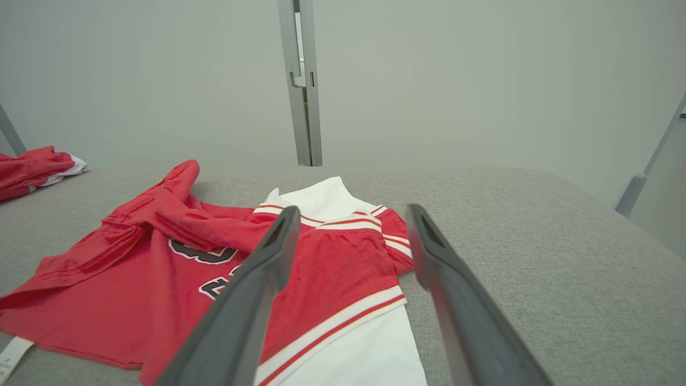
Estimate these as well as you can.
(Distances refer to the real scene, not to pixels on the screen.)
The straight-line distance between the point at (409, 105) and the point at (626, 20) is 51.8 centimeters.
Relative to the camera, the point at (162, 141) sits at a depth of 80.7 centimeters.
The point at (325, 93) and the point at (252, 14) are 24.8 centimeters apart.
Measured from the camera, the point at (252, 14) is 62.3 centimeters away.
